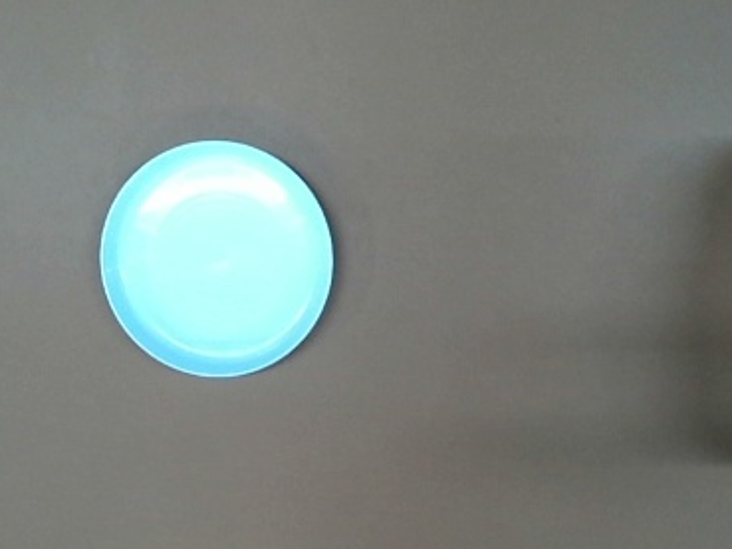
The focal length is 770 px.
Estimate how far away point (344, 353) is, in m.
0.626
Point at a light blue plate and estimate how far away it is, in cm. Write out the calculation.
Pixel: (215, 258)
Endpoints: (217, 141), (217, 375)
Size in pixels = 375 − 141 = 234 px
Actual size ≈ 18.5 cm
Distance from the camera = focal length × actual size / size in pixels = 770 × 18.5 / 234 = 60.9 cm
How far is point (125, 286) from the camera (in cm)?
62.2
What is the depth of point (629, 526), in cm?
63.1
